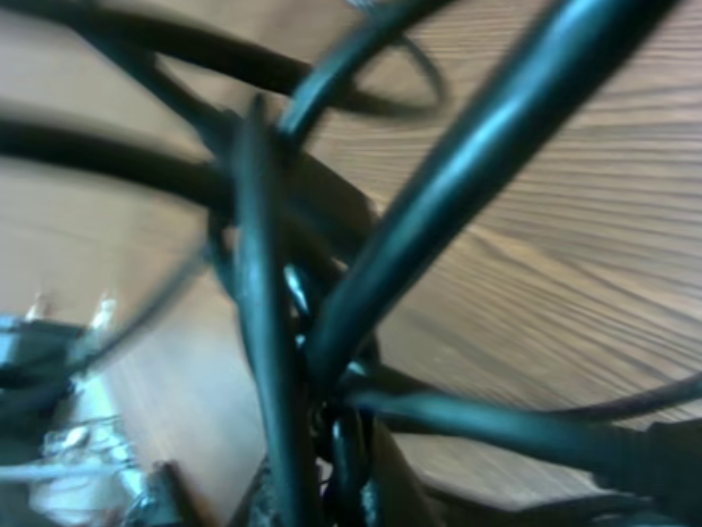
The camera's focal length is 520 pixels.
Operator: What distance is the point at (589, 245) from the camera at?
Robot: 294 mm
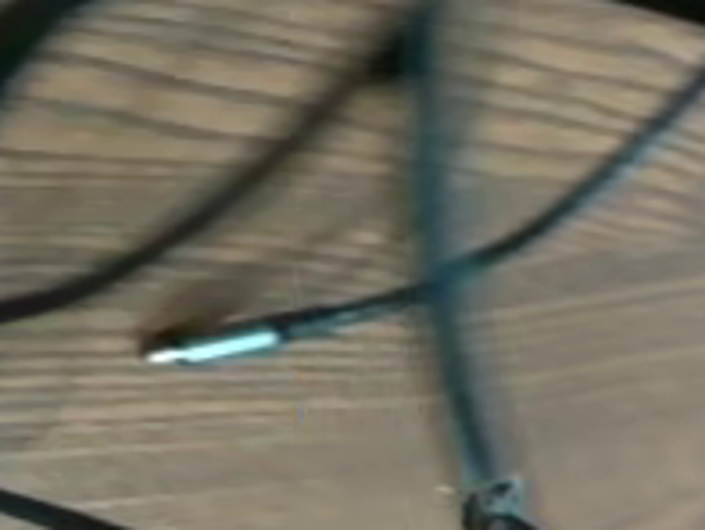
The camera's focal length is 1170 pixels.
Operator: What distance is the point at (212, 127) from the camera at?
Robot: 249 mm
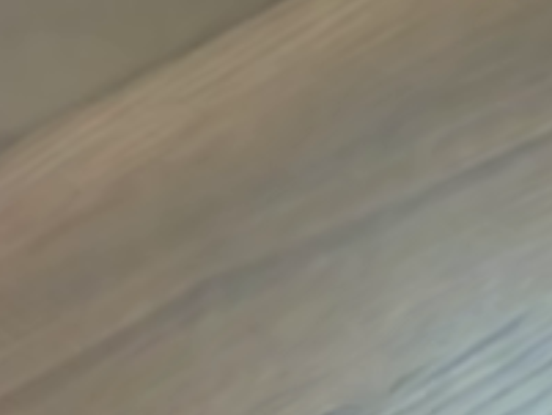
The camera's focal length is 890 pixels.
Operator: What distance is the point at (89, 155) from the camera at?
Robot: 579 mm
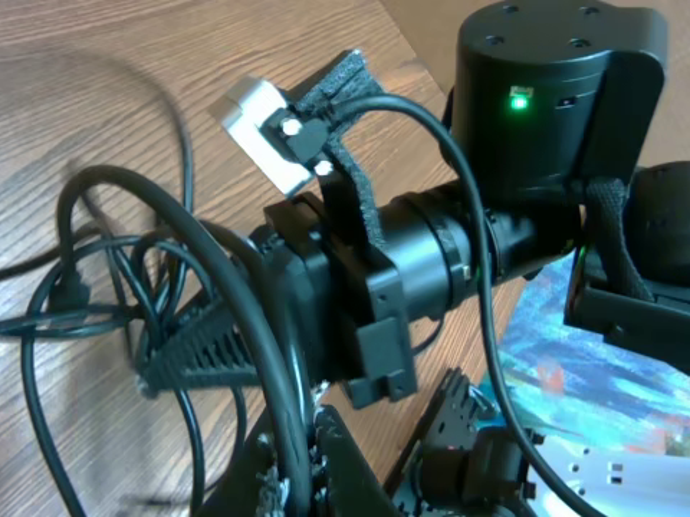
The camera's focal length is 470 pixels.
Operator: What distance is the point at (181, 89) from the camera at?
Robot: 509 mm
